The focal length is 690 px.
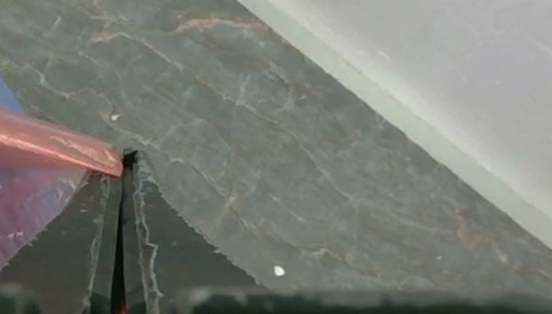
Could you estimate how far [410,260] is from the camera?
496 mm

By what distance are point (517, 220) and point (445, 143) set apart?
6.9 centimetres

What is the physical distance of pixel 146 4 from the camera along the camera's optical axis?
54.9 centimetres

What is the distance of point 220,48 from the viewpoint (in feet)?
1.784

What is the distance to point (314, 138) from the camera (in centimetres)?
52.5

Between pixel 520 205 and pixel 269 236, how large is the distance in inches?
7.15

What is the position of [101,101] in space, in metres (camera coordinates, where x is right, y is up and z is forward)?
(-0.129, 0.040, 0.500)

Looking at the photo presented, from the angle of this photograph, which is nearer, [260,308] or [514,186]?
[260,308]

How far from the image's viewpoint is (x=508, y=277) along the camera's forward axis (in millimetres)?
506

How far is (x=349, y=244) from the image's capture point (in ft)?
1.611

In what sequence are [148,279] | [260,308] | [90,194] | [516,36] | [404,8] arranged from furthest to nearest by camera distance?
[404,8] → [516,36] → [90,194] → [148,279] → [260,308]

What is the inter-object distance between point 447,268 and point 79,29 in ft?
1.035

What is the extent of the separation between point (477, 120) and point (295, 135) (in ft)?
0.422

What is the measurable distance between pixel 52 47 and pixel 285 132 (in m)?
0.190

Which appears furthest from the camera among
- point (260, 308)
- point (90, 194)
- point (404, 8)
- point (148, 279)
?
point (404, 8)

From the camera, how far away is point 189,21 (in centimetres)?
55.0

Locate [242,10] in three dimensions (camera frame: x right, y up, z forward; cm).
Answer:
(-2.8, 12.0, 56.7)

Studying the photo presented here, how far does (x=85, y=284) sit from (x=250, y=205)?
0.411 meters

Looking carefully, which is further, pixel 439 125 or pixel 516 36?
pixel 439 125

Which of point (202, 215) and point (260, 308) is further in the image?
point (202, 215)

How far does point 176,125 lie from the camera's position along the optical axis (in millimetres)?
504

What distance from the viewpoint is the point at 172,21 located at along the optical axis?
546 millimetres

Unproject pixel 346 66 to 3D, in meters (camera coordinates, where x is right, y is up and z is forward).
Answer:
(0.052, 0.071, 0.559)
